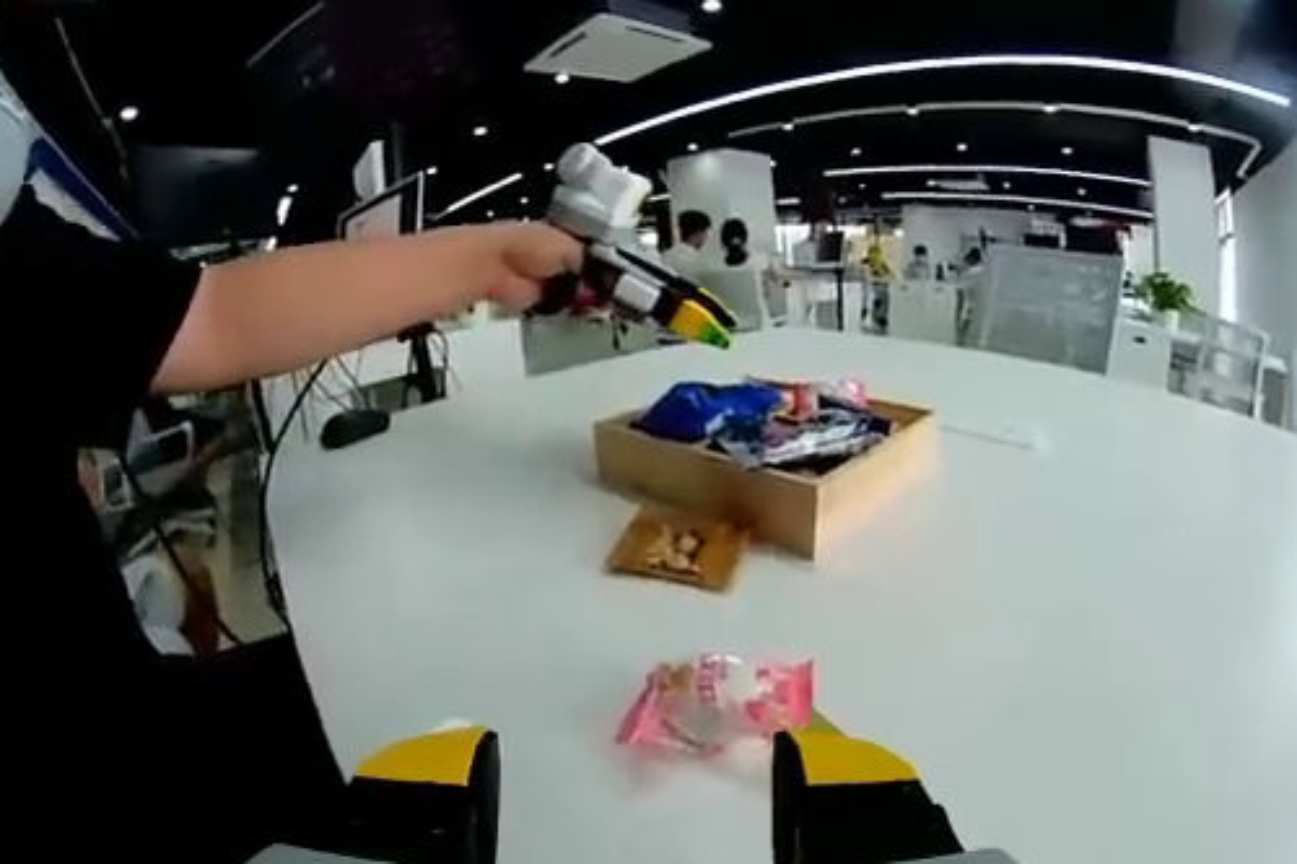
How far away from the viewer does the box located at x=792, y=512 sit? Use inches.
11.8 in
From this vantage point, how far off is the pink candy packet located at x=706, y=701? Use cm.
17.6 cm
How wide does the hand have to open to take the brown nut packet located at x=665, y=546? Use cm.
7.1 cm
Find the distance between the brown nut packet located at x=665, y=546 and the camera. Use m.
0.310 m
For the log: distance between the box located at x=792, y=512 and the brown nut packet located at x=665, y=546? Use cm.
7.5 cm
